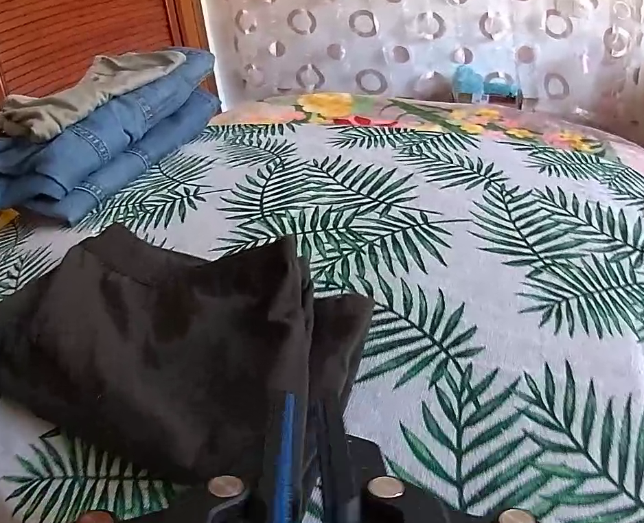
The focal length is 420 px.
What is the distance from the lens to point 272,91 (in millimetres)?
2351

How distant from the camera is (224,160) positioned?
0.453 meters

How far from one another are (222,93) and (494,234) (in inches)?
96.74

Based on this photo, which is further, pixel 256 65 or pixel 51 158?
pixel 256 65

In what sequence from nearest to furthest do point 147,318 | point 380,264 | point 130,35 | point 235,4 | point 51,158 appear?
point 147,318, point 380,264, point 51,158, point 130,35, point 235,4

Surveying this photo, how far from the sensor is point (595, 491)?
0.142 m

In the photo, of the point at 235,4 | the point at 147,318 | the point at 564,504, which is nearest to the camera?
the point at 564,504

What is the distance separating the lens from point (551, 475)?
153 millimetres

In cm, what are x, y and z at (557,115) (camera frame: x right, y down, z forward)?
(118.0, -75.4, 184.3)

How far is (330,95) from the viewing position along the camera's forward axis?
60.09 inches

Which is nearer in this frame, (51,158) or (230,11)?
(51,158)

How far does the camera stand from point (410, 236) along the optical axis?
0.309m

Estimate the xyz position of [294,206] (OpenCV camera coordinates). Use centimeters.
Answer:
(-2.3, -4.6, 35.4)

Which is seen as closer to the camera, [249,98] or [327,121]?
[327,121]

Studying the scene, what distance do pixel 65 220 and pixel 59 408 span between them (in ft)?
0.826

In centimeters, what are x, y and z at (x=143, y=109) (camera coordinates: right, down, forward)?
(-19.8, -17.6, 43.5)

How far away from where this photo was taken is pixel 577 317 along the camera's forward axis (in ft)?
0.754

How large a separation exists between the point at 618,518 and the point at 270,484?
6.36 inches

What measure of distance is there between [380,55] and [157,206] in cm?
200.6

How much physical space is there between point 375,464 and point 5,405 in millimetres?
248

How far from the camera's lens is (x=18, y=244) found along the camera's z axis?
358 mm

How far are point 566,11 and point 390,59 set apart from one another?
0.956 metres

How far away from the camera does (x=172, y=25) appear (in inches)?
48.83
